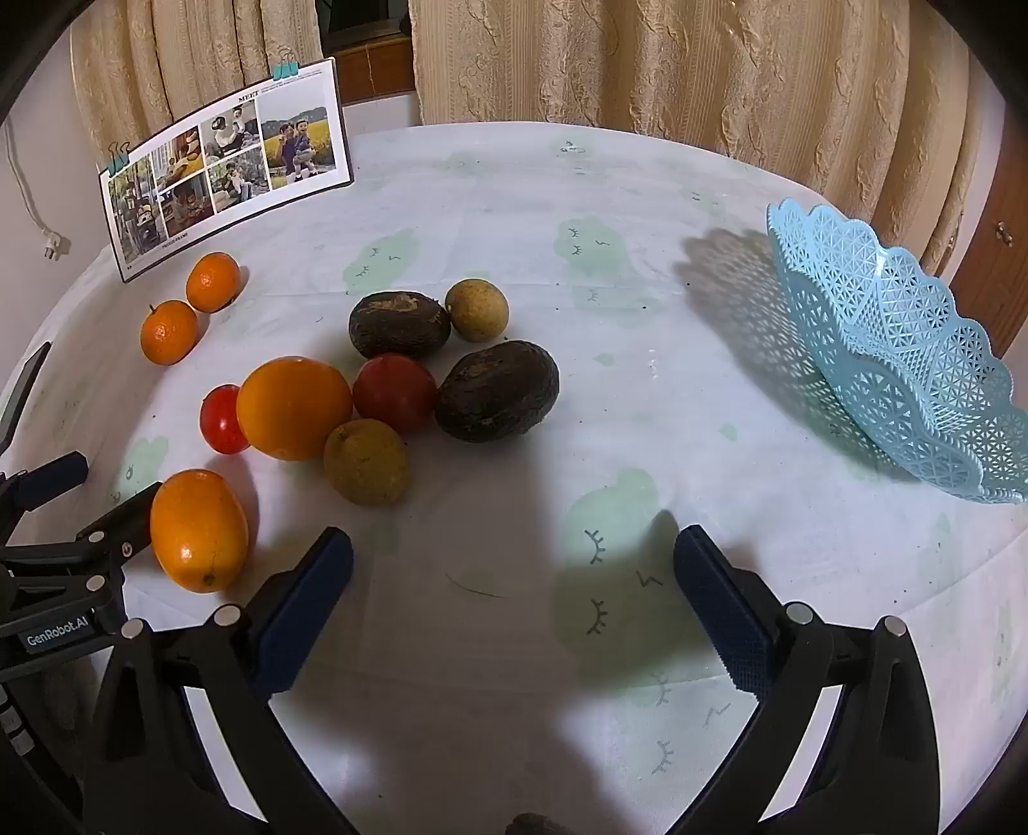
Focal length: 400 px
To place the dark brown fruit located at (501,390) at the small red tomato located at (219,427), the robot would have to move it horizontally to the left in the image.
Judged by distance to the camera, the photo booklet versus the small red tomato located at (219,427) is farther.
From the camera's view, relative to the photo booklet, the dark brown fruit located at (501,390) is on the right.
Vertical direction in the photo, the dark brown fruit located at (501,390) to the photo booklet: up.
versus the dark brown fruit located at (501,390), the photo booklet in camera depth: farther
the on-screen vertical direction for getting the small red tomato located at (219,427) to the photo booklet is up
